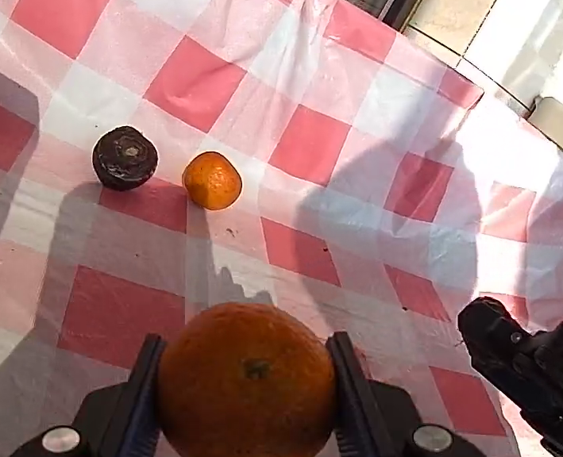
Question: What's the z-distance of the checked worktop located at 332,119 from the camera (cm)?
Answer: 38 cm.

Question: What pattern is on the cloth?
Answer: The cloth has a red and white checked pattern.

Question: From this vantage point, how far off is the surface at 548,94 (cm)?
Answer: Approximately 66 cm.

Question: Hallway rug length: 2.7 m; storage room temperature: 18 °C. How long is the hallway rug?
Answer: The hallway rug is 2.7 m long.

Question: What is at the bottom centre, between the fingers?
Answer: An orange citrus fruit

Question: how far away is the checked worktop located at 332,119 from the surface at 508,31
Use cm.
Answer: Straight line: 34 cm.

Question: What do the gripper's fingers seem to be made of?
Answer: They seem to be made of black plastic or rubber.

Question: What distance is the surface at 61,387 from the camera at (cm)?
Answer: Looks like 16 cm.

